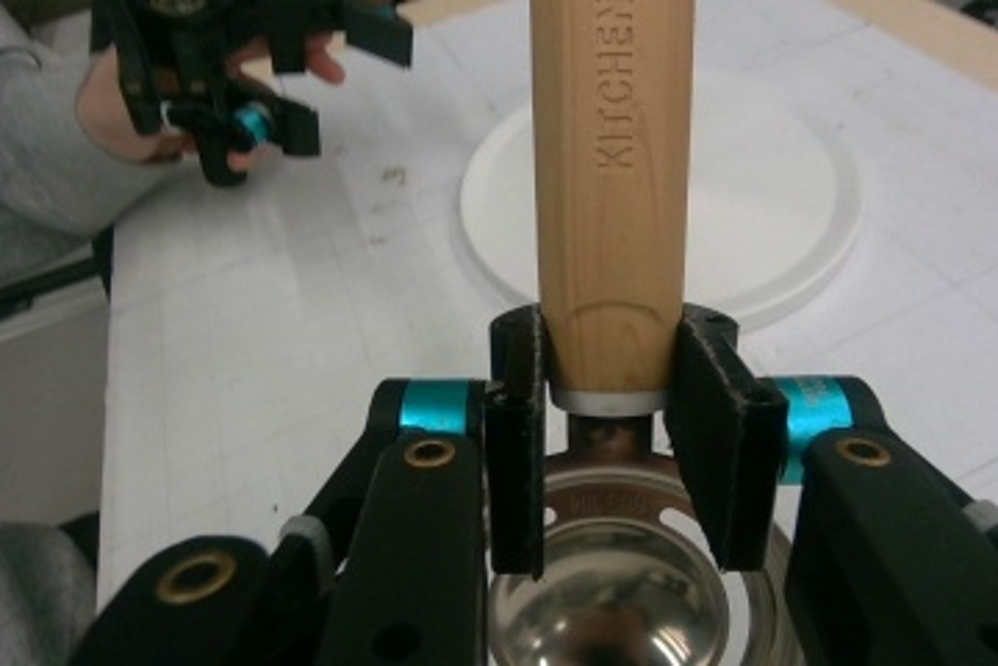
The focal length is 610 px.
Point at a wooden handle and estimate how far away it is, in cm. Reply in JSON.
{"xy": [614, 45], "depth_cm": 8.7}
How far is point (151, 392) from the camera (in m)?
0.286
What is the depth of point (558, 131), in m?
0.091
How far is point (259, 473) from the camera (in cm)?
25.2
